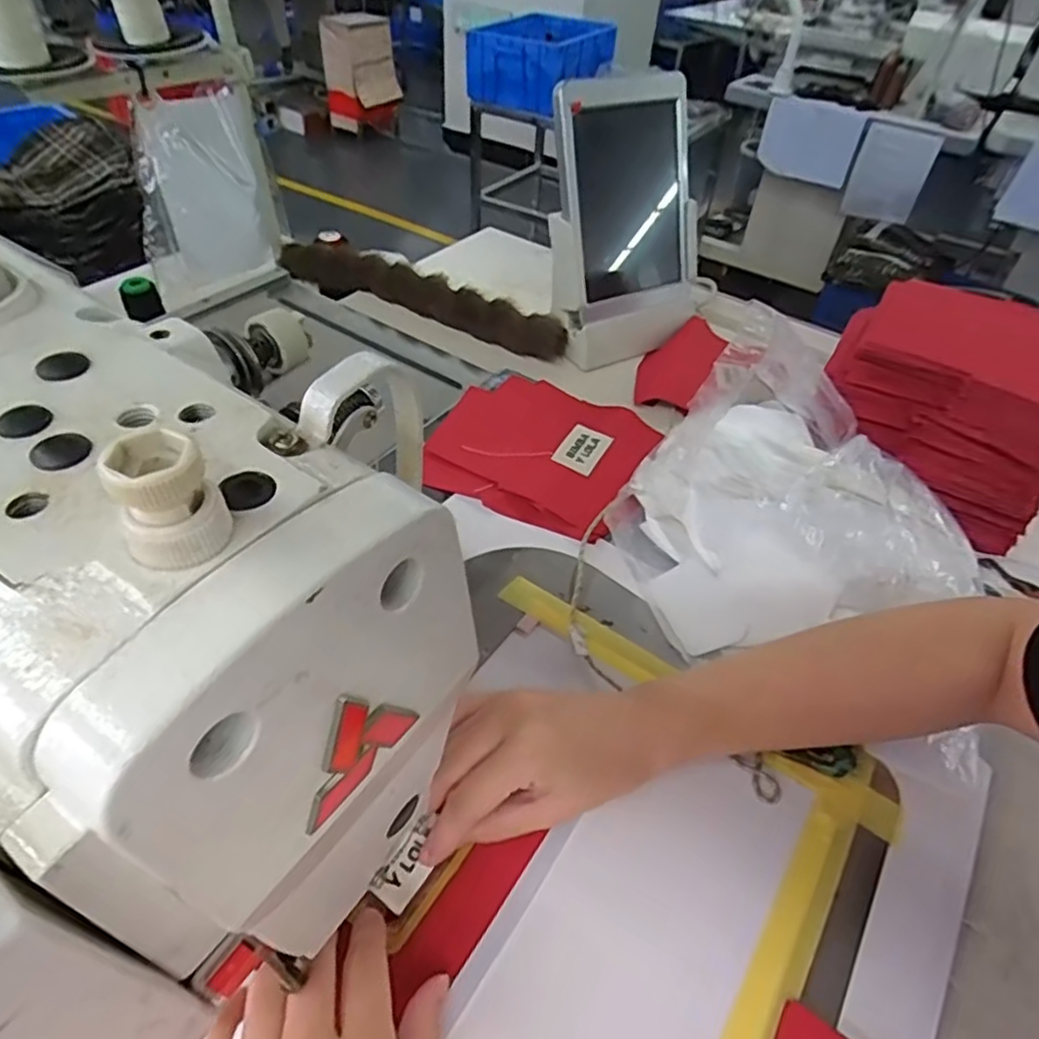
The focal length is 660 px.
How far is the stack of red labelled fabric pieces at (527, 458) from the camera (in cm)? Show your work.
Edges: (437, 425), (624, 486)
Actual size ≈ 16.9 cm
Size in the image = √((624 - 437)² + (486 - 425)²) = 197 px
Distance = focal length × actual size / size in the image = 660 × 16.9 / 197 = 56.6 cm
